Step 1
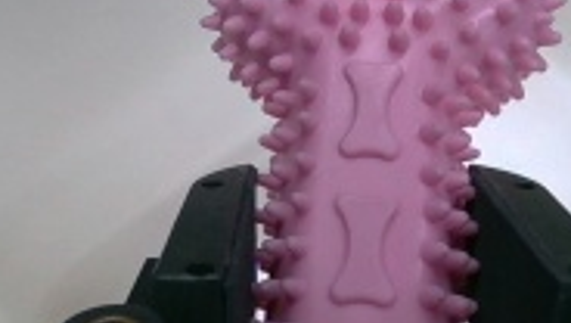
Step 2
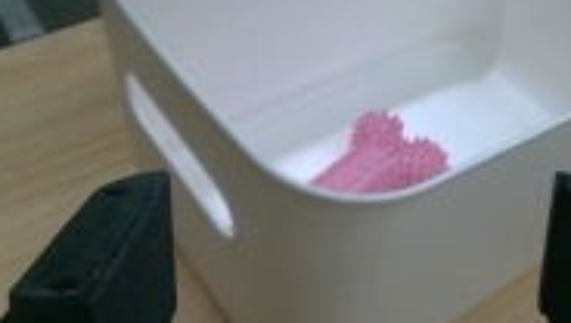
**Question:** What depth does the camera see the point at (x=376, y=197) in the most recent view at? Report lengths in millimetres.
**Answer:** 178 millimeters

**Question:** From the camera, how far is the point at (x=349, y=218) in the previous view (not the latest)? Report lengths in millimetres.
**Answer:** 81 millimeters

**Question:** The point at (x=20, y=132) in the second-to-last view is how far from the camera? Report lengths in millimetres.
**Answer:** 187 millimeters

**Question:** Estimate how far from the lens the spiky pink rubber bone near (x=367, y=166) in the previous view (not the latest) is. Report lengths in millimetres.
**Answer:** 85 millimeters

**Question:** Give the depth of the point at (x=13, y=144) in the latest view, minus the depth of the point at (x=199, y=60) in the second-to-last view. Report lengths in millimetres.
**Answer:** 155 millimeters

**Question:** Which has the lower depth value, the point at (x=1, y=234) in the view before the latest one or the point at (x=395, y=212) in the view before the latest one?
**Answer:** The point at (x=395, y=212) in the view before the latest one

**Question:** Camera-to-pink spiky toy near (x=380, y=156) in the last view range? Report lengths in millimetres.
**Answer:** 340 millimeters

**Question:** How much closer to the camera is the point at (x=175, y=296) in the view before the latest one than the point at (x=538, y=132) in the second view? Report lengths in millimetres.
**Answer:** 128 millimeters

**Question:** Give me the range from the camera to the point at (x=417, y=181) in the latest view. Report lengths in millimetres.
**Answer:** 338 millimeters

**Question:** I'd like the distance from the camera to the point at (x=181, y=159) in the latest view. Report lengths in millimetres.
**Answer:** 276 millimeters

